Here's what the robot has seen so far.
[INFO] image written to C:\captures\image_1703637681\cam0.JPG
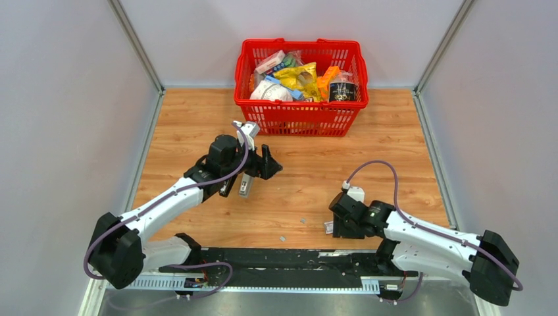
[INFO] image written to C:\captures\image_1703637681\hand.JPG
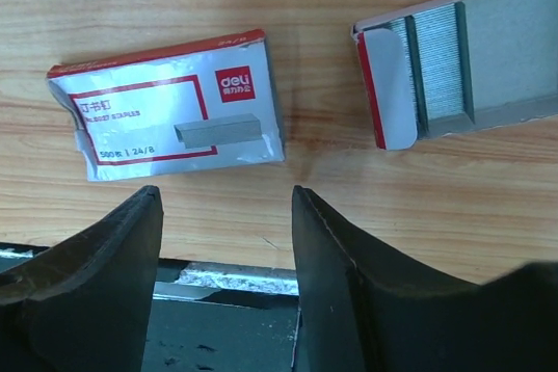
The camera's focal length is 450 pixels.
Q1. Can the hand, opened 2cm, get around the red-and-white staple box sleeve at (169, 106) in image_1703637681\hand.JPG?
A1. nope

